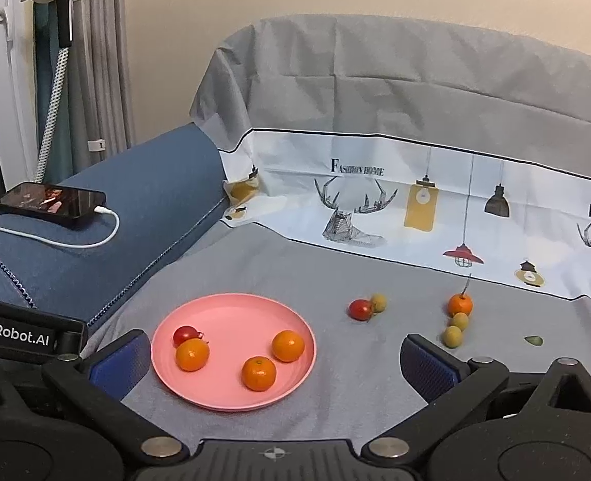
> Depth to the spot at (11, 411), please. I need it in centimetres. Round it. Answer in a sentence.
The picture puts the spot at (11, 411) at a depth of 5 cm.
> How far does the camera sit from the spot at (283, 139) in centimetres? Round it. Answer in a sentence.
Along the camera's viewing axis, the spot at (283, 139) is 81 cm out.
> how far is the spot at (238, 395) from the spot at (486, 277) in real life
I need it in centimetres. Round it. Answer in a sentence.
Between the spot at (486, 277) and the spot at (238, 395), the distance is 47 cm.
